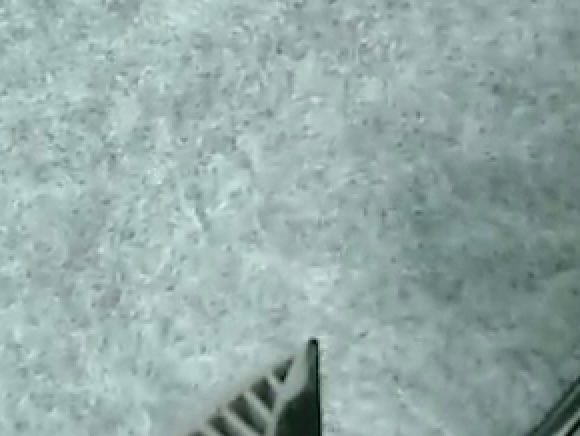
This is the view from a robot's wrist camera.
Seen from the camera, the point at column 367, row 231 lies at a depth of 16.3 cm.
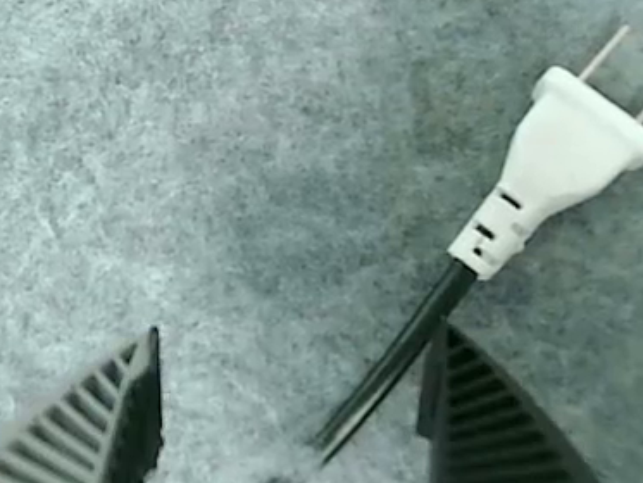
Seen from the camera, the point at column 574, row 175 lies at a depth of 14.4 cm.
